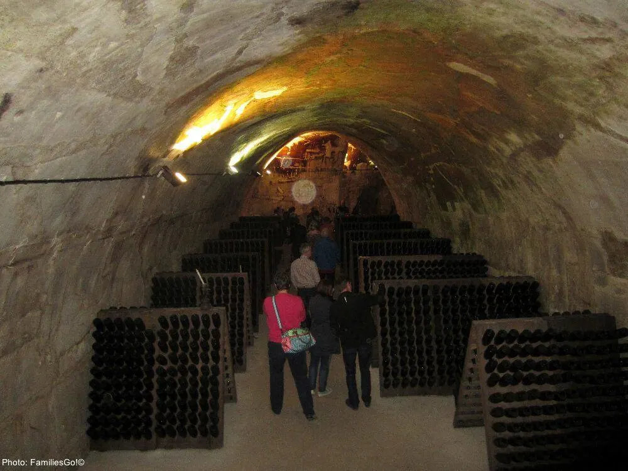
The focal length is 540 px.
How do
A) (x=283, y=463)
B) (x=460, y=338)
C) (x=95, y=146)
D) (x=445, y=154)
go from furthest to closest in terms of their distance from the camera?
(x=445, y=154) → (x=460, y=338) → (x=283, y=463) → (x=95, y=146)

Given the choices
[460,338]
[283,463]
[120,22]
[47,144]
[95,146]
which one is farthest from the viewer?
[460,338]

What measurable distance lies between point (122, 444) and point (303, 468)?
5.06 feet

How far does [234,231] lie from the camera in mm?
11242

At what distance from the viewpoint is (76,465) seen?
4.13 m

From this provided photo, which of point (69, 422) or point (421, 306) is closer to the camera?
point (69, 422)

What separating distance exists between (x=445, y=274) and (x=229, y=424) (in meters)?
3.59

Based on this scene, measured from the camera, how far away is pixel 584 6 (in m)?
2.62

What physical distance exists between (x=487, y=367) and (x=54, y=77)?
337cm

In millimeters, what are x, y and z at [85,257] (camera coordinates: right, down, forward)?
(-1865, 177, 4375)

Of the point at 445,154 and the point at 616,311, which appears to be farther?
the point at 445,154

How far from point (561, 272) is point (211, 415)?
367 cm

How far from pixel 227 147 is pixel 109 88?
5.11m

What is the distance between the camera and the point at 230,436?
474cm

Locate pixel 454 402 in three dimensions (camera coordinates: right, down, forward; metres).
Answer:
(1.39, 1.66, 5.30)

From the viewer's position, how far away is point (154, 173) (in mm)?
5223

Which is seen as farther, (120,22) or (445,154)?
(445,154)

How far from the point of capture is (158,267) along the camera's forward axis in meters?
6.85

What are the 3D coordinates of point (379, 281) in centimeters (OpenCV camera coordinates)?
(67, 47, 551)

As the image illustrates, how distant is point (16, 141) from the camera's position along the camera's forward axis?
262cm

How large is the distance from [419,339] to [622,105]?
2.95m

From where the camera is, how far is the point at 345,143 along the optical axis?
23.2 meters

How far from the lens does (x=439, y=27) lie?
3568 millimetres
